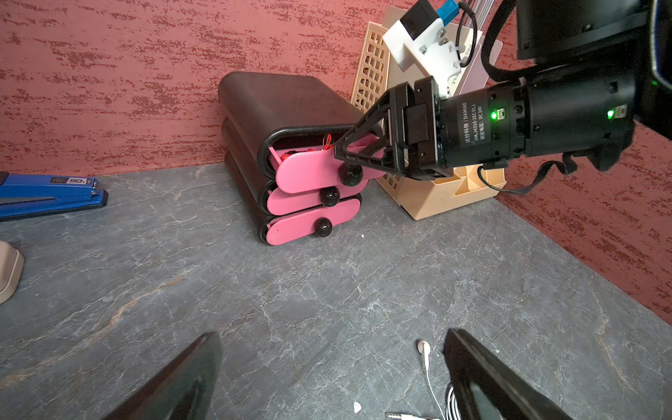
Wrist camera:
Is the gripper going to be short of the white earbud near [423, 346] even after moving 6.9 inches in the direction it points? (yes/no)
no
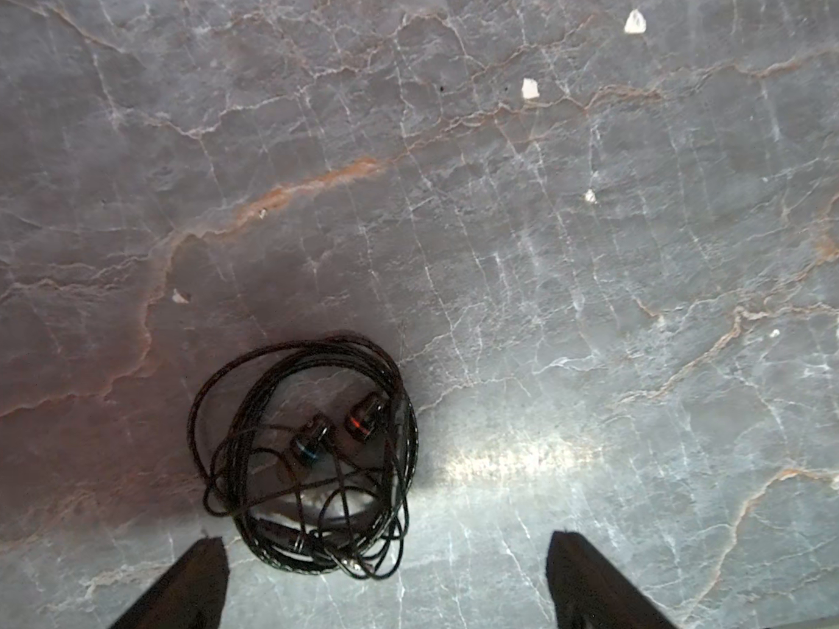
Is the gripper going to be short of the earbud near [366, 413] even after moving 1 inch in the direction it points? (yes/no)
yes
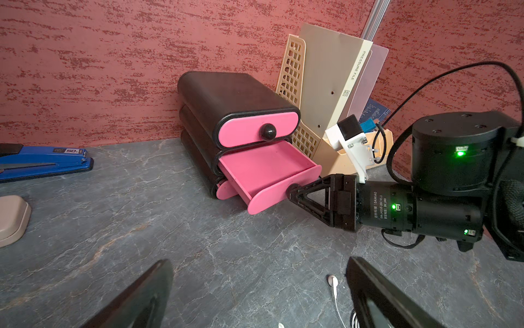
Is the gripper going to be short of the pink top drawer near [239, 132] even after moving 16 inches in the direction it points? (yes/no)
no
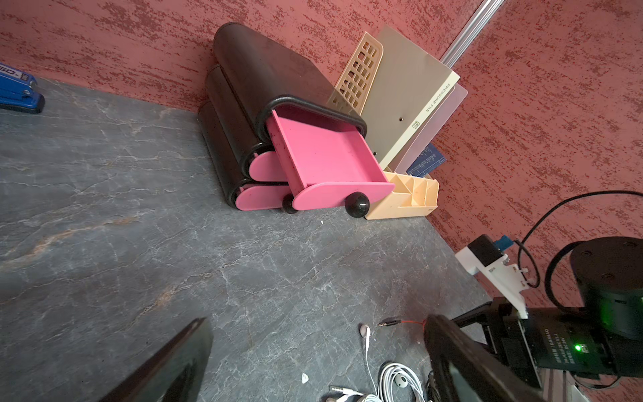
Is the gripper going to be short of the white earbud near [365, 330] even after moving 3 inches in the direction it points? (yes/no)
yes
